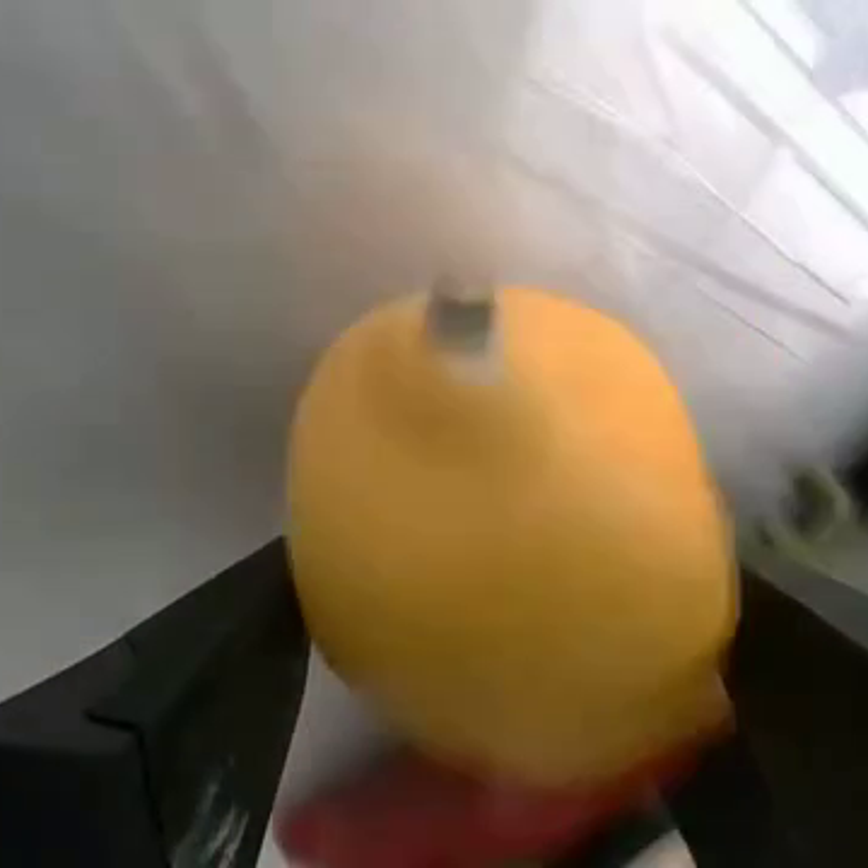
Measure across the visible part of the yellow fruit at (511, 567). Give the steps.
Actual span ≈ 4.9 cm
Edges: (492, 330), (530, 782)
Span in pixels = √((530 − 492)² + (782 − 330)²) = 454 px
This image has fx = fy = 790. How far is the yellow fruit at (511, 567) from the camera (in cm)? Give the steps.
Depth = focal length × actual span ÷ span in pixels = 790 × 4.9 ÷ 454 = 8.5 cm
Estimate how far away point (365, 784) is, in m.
0.174
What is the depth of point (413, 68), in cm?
8.8
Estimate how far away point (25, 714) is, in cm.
6.1
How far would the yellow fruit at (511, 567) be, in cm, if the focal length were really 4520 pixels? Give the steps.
Depth = focal length × actual span ÷ span in pixels = 4520 × 4.9 ÷ 454 = 48.8 cm
